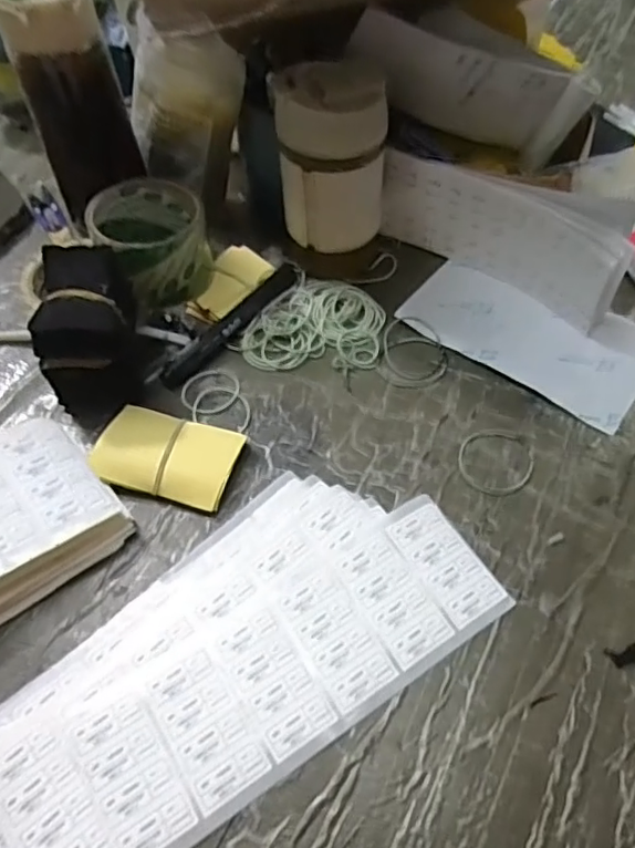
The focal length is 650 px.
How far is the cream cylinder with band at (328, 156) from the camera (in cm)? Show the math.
Edge pixels: (324, 61), (347, 253)
True span ≈ 15.1 cm
Span in the image = √((347 − 324)² + (253 − 61)²) = 193 px
Distance from the camera = focal length × true span ÷ span in the image = 650 × 15.1 ÷ 193 = 50.9 cm
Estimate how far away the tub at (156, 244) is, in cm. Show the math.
Edge pixels: (149, 178), (149, 311)
True span ≈ 10.8 cm
Span in the image = 311 − 178 = 133 px
Distance from the camera = focal length × true span ÷ span in the image = 650 × 10.8 ÷ 133 = 52.8 cm
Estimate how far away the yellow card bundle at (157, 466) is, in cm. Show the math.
Edge pixels: (97, 438), (230, 477)
True span ≈ 9.6 cm
Span in the image = √((230 − 97)² + (477 − 438)²) = 139 px
Distance from the camera = focal length × true span ÷ span in the image = 650 × 9.6 ÷ 139 = 44.9 cm
